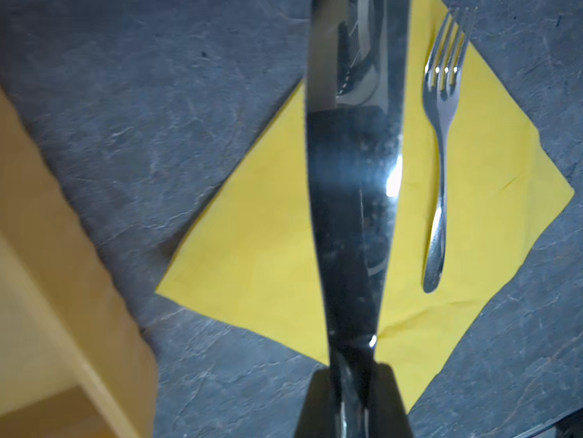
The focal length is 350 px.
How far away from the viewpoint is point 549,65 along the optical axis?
0.183 meters

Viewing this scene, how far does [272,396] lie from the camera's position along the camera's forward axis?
25.2 cm

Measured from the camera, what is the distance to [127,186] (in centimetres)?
18.0

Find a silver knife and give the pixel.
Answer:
[355,207]

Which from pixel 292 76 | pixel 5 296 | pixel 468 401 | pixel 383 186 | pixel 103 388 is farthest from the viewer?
pixel 468 401

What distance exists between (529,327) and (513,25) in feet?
0.740

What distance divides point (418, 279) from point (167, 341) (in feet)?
0.519

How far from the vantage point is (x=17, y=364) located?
0.687 ft

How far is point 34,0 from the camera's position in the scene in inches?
5.76

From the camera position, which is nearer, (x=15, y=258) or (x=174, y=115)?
(x=15, y=258)

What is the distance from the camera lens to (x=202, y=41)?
158 mm

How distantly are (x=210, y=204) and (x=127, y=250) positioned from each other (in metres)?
0.047

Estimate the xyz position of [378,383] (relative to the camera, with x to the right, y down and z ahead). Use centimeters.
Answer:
(2.1, 3.6, 8.4)

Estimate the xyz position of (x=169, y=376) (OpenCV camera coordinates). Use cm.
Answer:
(-7.0, 8.6, 23.0)

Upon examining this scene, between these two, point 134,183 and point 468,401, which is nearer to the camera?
point 134,183

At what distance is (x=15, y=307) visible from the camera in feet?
0.645

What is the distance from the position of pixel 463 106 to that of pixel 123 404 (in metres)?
0.208

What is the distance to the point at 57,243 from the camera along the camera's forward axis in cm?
14.9
